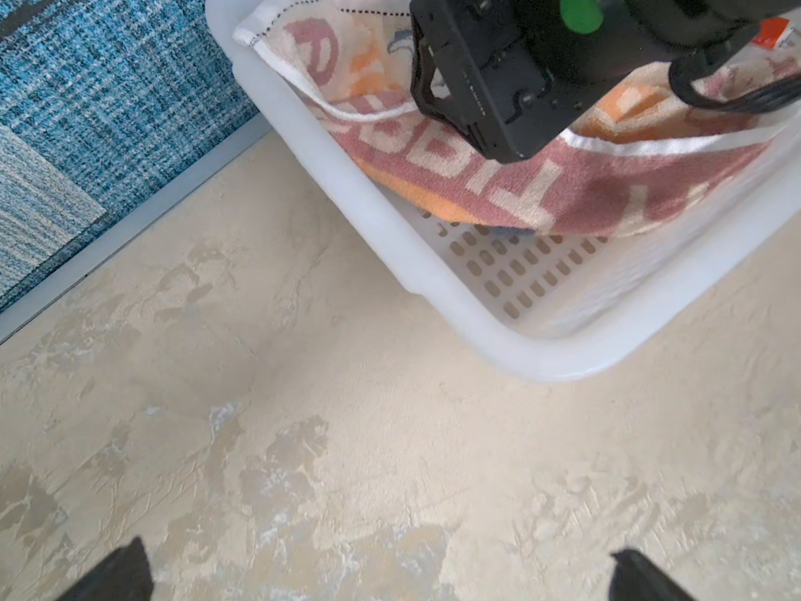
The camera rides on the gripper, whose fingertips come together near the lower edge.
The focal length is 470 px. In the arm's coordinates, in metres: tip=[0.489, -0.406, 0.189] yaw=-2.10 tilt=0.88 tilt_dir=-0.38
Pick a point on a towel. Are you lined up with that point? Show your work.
Towel: pixel (644, 155)
Where the gripper would land if lowered straight down: (430, 544)
Error right in the picture ≈ 0.114 m
Error up in the picture ≈ 0.161 m
Picture right, in the arm's axes = (cos(yaw), sin(yaw)) = (cos(-2.10), sin(-2.10)) = (-0.505, -0.863)
Picture up, in the arm's axes = (-sin(yaw), cos(yaw)) = (0.863, -0.505)
Move = error right × picture right + error up × picture up = 0.114 × (-0.505, -0.863) + 0.161 × (0.863, -0.505) = (0.081, -0.180) m
Goal = tip + move = (0.489, -0.406) + (0.081, -0.180) = (0.570, -0.586) m
Length of the move = √(0.081² + (-0.180)²) = 0.197 m
Lined up (within 0.02 m)? 0.197 ≥ 0.02, so no
